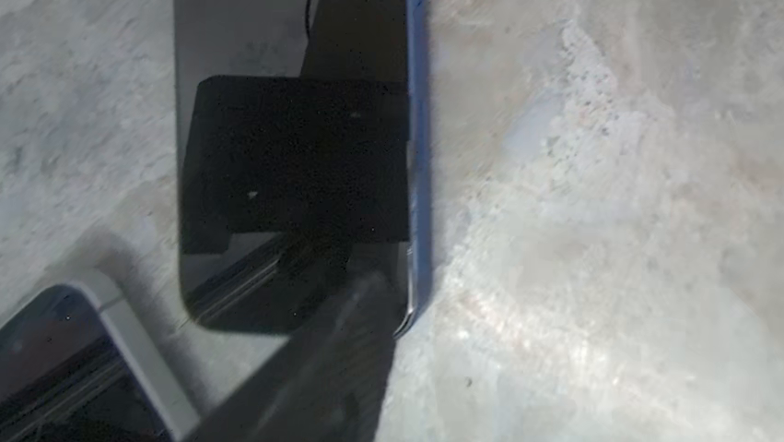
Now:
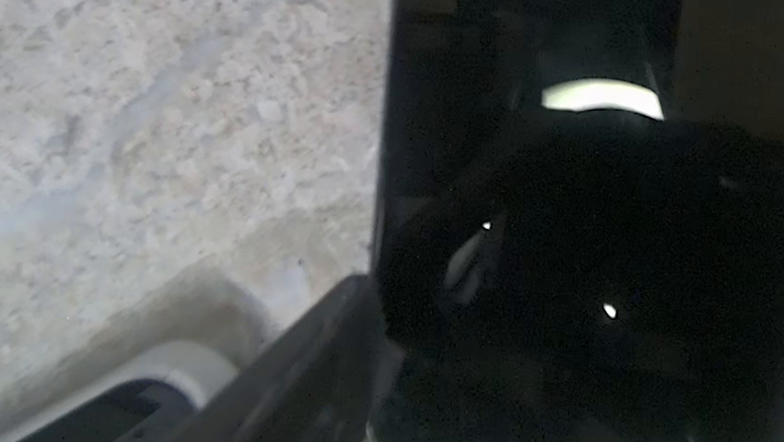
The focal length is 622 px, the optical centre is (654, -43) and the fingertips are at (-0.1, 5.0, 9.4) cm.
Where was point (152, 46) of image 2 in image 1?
[61, 97]
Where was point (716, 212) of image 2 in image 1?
[351, 131]
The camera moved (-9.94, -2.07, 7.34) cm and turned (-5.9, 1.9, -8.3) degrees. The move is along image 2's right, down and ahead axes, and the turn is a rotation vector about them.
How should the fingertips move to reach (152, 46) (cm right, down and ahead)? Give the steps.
In image 1: (61, 97)
Lens distortion: small
With the camera's turn undone = (61, 97) rotated by (5.9, -1.9, 8.3) degrees = (17, -55)
Disparity in x = 17 − 152 = -135 px
Pixels from centre = 17 − 654 = -637 px
Depth = (focal length × move right − pixels from centre × move ahead) ÷ disparity = (622 × (-9.94) − (-637) × 7.34) ÷ (-135) = (-6182.68 − (-4675.58)) ÷ (-135) = -1507.1 ÷ (-135) = 11.2 cm
Right of the camera = (x − centre x) × depth ÷ focal length = (152 − 654) × 11.2 ÷ 622 = -9.0 cm
Down from the camera = (y − centre y) × depth ÷ focal length = (46 − (-43)) × 11.2 ÷ 622 = 1.6 cm
From the fingertips = (right, down, depth) − fingertips = (-9.0, 1.6, 11.2) − (-0.1, 5.0, 9.4) = (-8.9, -3.4, 1.8) cm
If I closed now, would that point be between the fingertips? no
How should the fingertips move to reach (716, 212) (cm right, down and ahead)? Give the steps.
In image 1: (351, 131)
Lens distortion: small
With the camera's turn undone = (351, 131) rotated by (5.9, -1.9, 8.3) degrees = (314, 20)
Disparity in x = 314 − 716 = -402 px
Pixels from centre = 314 − 654 = -340 px
Depth = (focal length × move right − pixels from centre × move ahead) ÷ disparity = (622 × (-9.94) − (-340) × 7.34) ÷ (-402) = (-6182.68 − (-2495.6)) ÷ (-402) = -3687.08 ÷ (-402) = 9.2 cm
Right of the camera ≈ 0.9 cm
Down from the camera ≈ 3.5 cm
From the fingertips = (right, down, depth) − fingertips = (0.9, 3.5, 9.2) − (-0.1, 5.0, 9.4) = (1.0, -1.5, -0.2) cm
If I closed now, would that point be between the fingertips? maybe
